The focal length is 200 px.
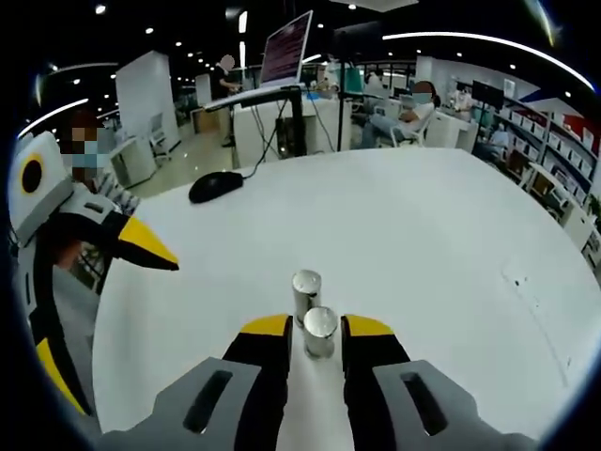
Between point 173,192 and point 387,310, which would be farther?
point 173,192

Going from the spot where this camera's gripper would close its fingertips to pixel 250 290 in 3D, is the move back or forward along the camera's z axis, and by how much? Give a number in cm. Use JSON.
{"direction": "forward", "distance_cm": 6.5}

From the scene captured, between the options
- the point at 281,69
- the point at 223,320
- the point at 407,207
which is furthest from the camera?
the point at 281,69

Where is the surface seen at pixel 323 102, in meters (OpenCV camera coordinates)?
(0.119, -1.176, 1.596)

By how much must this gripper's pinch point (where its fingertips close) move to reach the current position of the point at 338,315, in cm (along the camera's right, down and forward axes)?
(2.2, 1.8, 4.5)

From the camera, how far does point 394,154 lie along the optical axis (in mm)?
494

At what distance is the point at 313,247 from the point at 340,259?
0.120 ft

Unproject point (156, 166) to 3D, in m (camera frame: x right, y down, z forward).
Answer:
(-2.656, -1.062, 2.534)

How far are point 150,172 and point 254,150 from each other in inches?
80.52

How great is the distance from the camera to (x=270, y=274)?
207 millimetres

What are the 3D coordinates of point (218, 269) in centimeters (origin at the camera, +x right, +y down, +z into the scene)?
(-10.8, 4.7, 21.1)

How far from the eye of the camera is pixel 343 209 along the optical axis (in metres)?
0.296

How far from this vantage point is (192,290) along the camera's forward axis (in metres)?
0.186

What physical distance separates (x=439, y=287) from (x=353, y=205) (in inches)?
6.99

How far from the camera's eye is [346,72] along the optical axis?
4.151 ft

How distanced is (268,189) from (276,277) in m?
0.190

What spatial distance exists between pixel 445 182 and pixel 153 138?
12.259 feet

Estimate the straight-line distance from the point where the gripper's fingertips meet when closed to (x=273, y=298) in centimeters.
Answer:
7.2

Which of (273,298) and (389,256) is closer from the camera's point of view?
(273,298)

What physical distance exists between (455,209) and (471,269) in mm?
148

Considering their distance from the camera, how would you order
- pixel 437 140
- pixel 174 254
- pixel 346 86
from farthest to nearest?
pixel 437 140 → pixel 346 86 → pixel 174 254

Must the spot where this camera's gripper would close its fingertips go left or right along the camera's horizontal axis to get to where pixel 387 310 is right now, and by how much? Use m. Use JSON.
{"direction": "right", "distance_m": 0.070}

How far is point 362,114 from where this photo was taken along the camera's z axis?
2384mm

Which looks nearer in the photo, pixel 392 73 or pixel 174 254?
pixel 174 254

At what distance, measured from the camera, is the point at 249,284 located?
0.647 feet

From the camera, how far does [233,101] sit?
1.183 ft

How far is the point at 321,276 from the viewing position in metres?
0.205
